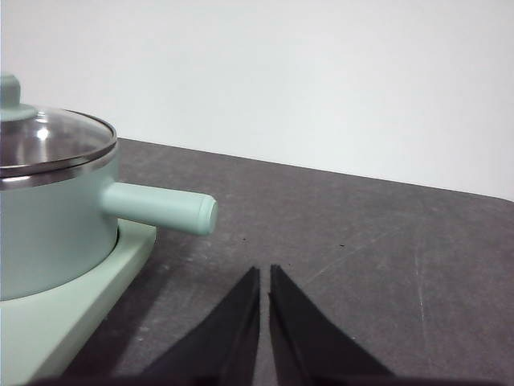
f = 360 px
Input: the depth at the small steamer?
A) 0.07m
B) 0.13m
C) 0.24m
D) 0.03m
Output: C
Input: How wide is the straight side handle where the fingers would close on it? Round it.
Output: 0.03m
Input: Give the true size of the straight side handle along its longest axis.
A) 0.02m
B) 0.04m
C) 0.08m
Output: C
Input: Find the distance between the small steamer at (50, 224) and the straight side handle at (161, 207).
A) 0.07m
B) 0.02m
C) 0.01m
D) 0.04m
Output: A
